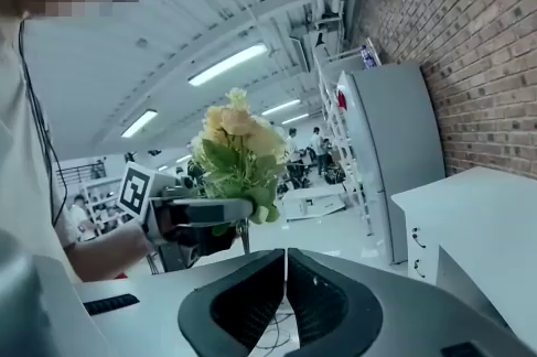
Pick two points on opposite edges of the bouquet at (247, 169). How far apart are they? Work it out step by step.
Real span ≈ 12.9 cm
Endpoints: (203, 120), (275, 199)
Span in pixels = √((275 - 203)² + (199 - 120)²) = 107 px
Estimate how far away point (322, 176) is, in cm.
377.4
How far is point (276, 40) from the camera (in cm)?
220.6
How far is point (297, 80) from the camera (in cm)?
360.5
